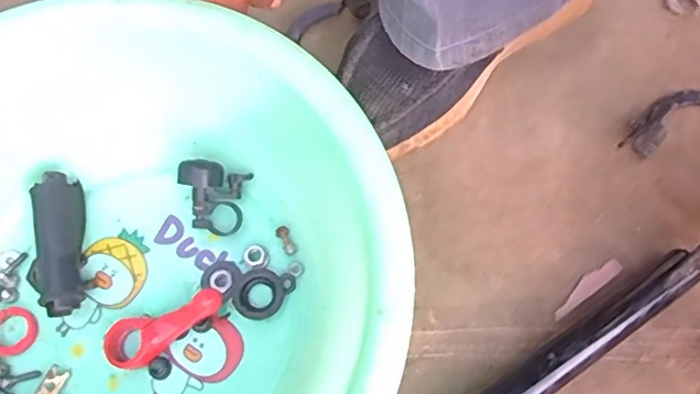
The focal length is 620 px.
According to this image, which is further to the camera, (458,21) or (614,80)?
(614,80)

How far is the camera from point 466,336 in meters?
0.436

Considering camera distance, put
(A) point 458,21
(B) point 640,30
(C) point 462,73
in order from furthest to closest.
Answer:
(B) point 640,30, (C) point 462,73, (A) point 458,21

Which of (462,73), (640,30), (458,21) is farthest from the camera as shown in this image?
(640,30)

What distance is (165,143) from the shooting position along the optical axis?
18.77 inches

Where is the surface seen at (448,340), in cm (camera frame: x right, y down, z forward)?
(6.9, 10.0, 43.5)

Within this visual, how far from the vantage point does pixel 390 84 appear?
18.27 inches

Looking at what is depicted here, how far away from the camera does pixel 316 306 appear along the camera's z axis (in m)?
0.441

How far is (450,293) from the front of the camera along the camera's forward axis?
0.449 metres

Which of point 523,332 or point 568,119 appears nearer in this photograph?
point 523,332

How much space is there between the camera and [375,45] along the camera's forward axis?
47.5 cm

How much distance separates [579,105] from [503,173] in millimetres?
86

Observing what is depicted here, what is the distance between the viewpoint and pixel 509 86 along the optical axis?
0.505 metres

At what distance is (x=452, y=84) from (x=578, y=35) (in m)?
0.136

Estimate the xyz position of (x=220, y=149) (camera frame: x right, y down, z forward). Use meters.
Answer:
(-0.099, -0.037, 0.476)

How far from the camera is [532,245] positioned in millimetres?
463

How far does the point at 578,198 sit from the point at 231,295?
0.269 m

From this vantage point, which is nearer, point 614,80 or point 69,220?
point 69,220

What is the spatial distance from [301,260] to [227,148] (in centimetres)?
10.4

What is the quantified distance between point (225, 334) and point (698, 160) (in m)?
0.378

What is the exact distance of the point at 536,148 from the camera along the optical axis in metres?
0.489

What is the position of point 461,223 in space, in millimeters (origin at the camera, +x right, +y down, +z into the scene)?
(84, 20, 470)

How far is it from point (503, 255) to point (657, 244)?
0.111 m
